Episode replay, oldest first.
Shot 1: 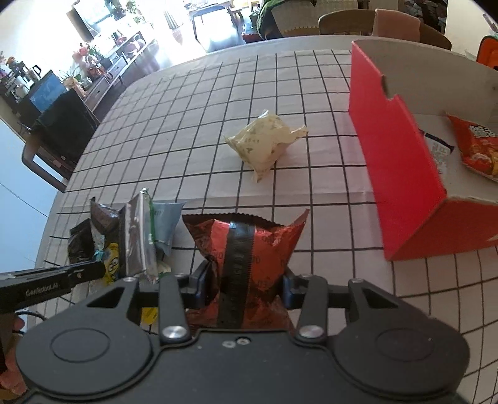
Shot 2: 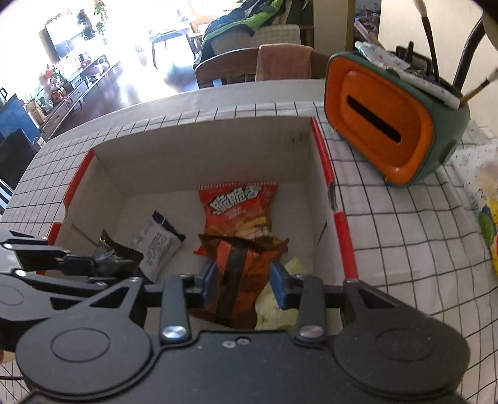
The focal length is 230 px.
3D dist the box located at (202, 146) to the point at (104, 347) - 23.7 cm
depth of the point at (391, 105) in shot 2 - 20.7 cm
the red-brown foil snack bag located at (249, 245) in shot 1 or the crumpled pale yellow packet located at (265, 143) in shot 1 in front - the red-brown foil snack bag
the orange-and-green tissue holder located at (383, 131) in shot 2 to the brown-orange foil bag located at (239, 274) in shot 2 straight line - 23.8 cm
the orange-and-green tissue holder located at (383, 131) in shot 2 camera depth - 23.8 cm
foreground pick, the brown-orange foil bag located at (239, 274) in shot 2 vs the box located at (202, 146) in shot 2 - the brown-orange foil bag
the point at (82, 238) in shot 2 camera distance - 22.5 cm
